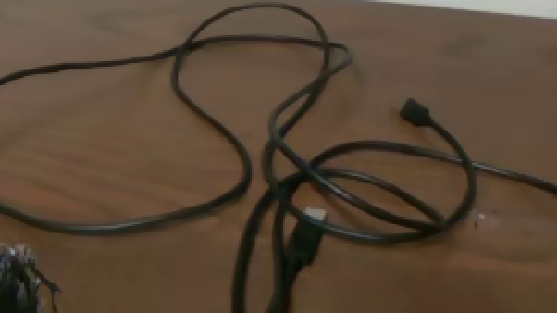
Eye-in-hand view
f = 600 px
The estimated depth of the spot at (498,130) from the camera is 16.4 inches.
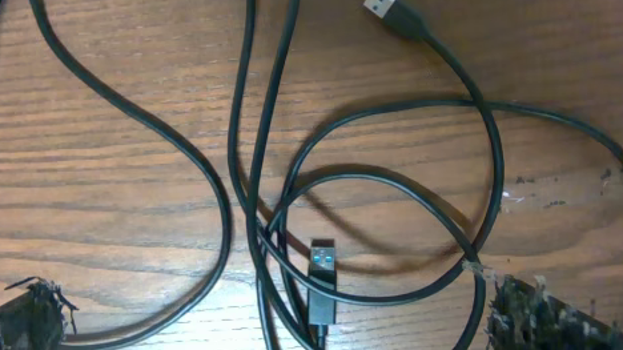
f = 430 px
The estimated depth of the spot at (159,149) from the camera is 8.9 inches.
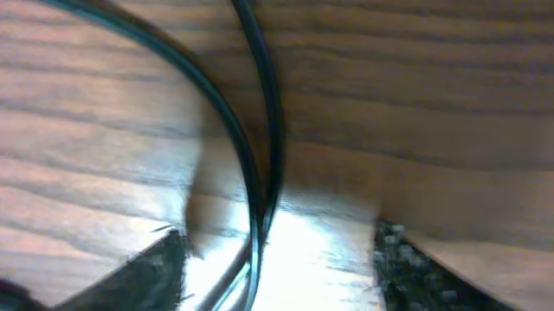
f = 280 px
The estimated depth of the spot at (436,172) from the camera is 3.4 inches.
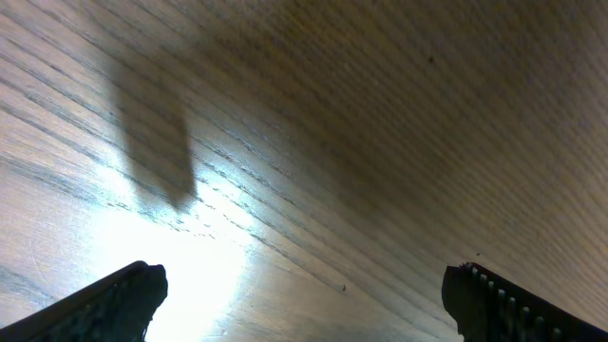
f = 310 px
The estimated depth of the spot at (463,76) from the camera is 4.5 inches.
